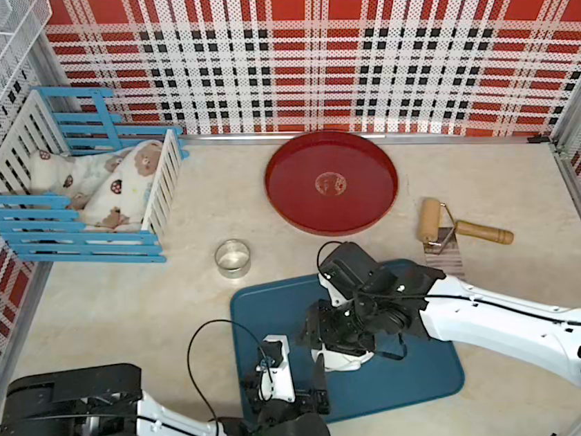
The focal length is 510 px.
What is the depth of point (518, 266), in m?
1.015
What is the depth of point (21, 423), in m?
0.449
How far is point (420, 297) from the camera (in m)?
0.594
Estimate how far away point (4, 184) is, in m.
0.946
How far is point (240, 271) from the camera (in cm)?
99.3
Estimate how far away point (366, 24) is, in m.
1.055
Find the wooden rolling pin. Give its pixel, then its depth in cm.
(436, 225), 105.1 cm
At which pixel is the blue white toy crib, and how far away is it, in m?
(68, 180), 1.083 m
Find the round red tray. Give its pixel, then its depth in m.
(327, 184), 1.143 m
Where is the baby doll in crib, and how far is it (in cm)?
(110, 189), 105.7 cm
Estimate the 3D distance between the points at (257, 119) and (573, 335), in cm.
92.8
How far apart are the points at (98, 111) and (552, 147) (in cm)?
106.5
